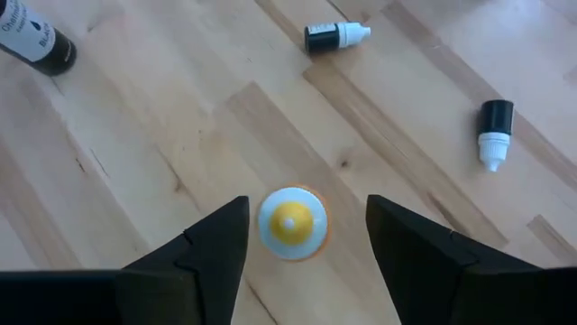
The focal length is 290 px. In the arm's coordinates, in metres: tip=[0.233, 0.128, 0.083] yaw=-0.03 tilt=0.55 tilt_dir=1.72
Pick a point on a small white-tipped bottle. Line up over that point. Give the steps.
Small white-tipped bottle: at (496, 108)
Spot straight below the gripper: (317, 213)
Error right in the image ≈ 0.121 m
Error up in the image ≈ 0.071 m
Image right, in the arm's axes = (cos(yaw), sin(yaw)) = (cos(-0.03), sin(-0.03)) = (1.000, -0.030)
Image up, in the arm's axes = (-sin(yaw), cos(yaw)) = (0.030, 1.000)
Move = error right × image right + error up × image up = 0.121 × (1.000, -0.030) + 0.071 × (0.030, 1.000) = (0.123, 0.067) m
New position = tip + move = (0.233, 0.128) + (0.123, 0.067) = (0.356, 0.195) m
Distance to move = √(0.123² + 0.067²) = 0.140 m
Lined up to begin with (within 0.02 m)? 0.140 ≥ 0.02, so no
